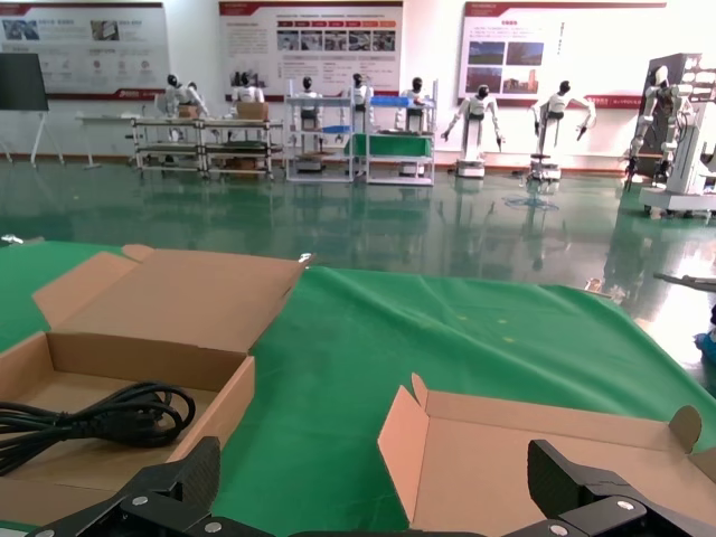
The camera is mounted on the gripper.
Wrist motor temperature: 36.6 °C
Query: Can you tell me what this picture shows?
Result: Two open cardboard boxes, one with a coiled black cable inside, sit on a green-covered table in a large room where several robots stand along the far wall beneath display boards.
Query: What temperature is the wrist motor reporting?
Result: The wrist motor is reporting 36.6 °C.
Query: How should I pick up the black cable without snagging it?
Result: Grip the whole bundle and lift slowly
Query: At what distance from the camera does the wall boards at (x=310, y=43) appear (meters)? No need to be exact. Answer in JSON.
Result: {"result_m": 4.5}
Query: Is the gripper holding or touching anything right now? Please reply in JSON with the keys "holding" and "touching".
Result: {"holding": null, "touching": null}
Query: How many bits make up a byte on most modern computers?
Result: Eight bits
